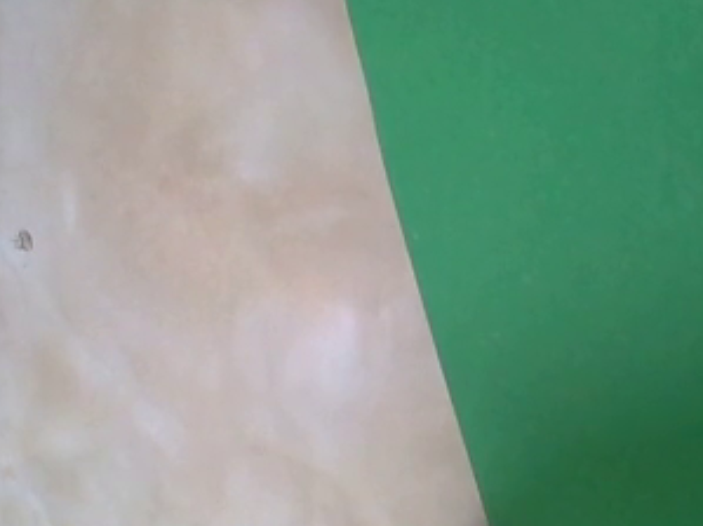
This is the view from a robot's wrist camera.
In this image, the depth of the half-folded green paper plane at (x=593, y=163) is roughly 7.0 cm.
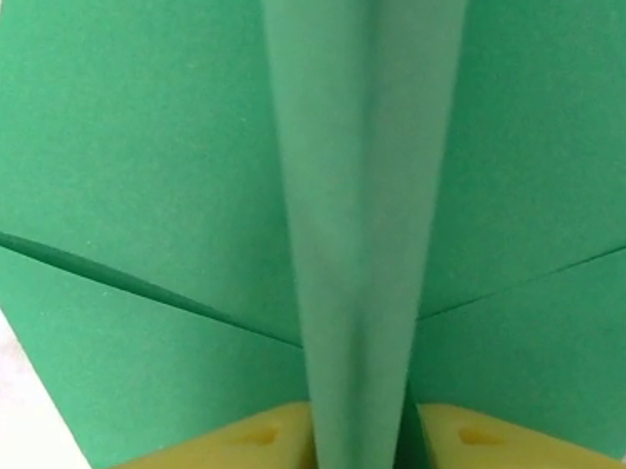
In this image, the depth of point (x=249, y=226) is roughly 8.4 cm.
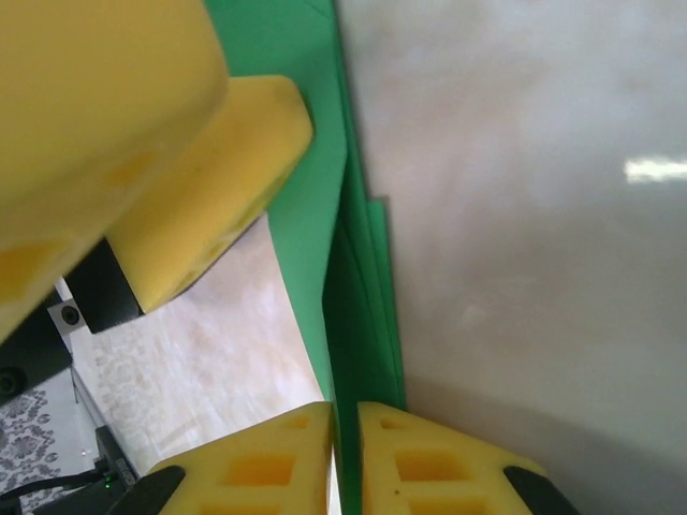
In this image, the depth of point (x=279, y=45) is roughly 10.0 cm.
